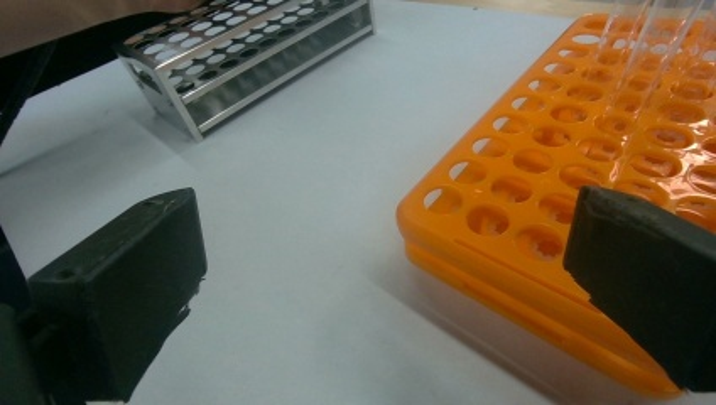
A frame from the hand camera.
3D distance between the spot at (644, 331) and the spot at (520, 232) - 84 mm.
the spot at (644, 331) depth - 70 mm.
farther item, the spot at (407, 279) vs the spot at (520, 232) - The spot at (407, 279).
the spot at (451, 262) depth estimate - 159 mm.
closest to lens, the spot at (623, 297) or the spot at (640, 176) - The spot at (623, 297).
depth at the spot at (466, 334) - 174 mm.
